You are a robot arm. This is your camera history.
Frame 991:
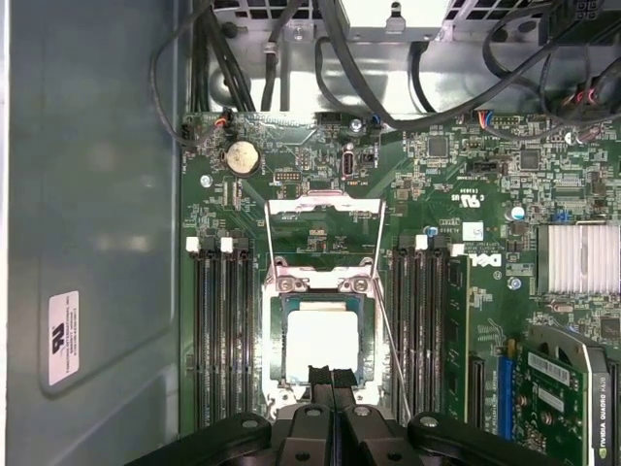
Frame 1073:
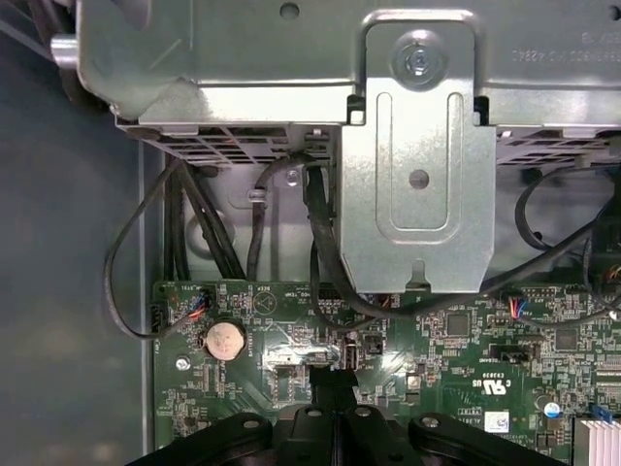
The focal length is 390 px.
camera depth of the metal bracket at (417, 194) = 0.120 m
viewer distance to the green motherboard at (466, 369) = 0.205 m
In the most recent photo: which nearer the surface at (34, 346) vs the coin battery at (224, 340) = The surface at (34, 346)
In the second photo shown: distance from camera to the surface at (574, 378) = 0.204 m
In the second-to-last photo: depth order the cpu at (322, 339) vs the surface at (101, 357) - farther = The cpu at (322, 339)
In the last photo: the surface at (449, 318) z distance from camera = 0.204 m
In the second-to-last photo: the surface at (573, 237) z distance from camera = 0.233 m
